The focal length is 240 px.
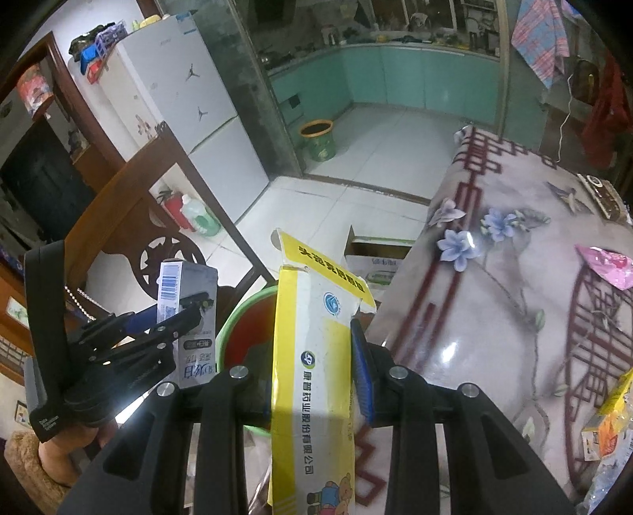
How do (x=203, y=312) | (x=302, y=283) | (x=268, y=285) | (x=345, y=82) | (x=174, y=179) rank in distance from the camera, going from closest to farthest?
(x=302, y=283)
(x=203, y=312)
(x=268, y=285)
(x=174, y=179)
(x=345, y=82)

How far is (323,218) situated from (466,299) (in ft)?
3.99

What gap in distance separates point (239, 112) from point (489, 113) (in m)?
2.15

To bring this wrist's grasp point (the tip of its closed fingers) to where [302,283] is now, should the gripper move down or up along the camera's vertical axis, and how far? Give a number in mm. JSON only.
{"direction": "up", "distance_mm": 30}

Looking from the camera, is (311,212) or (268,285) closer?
(268,285)

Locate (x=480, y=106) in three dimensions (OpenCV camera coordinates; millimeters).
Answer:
(1505, -1475, 1493)

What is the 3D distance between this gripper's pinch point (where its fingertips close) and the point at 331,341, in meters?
0.03

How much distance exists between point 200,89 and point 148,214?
107.7 centimetres

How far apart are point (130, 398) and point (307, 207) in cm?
148.0

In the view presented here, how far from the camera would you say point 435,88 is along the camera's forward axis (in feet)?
5.36

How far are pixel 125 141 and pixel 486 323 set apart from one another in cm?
197.6

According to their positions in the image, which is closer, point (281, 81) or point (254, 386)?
point (254, 386)

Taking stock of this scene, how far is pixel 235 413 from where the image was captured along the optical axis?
0.06m

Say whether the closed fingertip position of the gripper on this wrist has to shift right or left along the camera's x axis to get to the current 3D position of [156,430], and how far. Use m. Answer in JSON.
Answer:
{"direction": "left", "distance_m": 0.046}

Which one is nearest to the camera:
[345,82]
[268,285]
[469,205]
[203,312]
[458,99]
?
[203,312]

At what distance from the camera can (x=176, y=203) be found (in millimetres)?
1465

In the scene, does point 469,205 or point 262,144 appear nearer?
point 469,205

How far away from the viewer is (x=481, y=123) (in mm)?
1622

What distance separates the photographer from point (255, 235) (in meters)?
1.49

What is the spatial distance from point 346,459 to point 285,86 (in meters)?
2.00

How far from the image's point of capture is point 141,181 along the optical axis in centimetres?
38.0

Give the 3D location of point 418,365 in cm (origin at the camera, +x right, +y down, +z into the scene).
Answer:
(10.5, 10.2, 22.3)

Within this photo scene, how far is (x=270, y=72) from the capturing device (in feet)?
4.32

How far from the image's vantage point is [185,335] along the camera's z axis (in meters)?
0.19

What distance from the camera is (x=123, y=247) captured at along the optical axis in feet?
1.27

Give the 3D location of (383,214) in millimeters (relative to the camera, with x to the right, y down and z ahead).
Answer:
(372, -297, 1319)

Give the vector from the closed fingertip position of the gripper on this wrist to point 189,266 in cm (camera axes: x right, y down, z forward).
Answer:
(-11.6, -3.7, 6.8)
